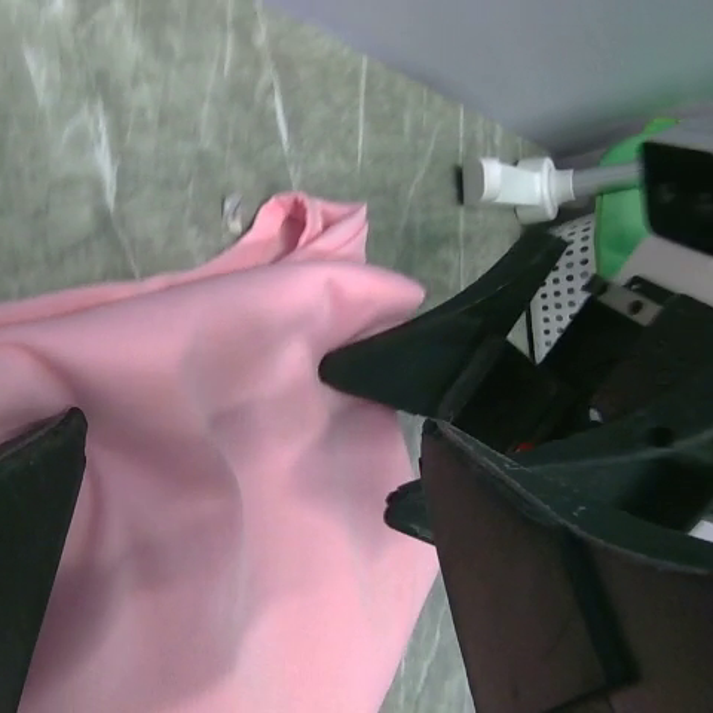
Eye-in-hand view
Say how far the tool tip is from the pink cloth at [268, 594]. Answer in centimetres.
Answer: 7.5
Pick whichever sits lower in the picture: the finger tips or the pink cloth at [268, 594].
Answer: the pink cloth at [268, 594]
